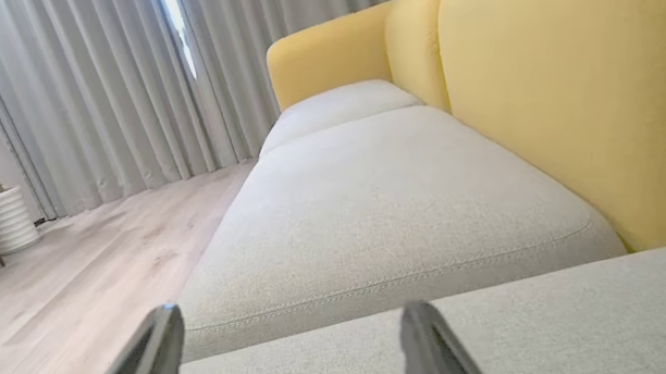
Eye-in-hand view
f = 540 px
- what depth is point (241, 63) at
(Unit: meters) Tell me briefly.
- I'd estimate 3.56 m.
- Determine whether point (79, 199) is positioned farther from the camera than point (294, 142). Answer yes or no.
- yes
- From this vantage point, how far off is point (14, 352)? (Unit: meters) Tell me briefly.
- Roughly 1.55 m.
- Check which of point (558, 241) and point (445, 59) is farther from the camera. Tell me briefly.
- The more distant is point (445, 59).
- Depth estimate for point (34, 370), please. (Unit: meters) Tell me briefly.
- Around 1.40 m.
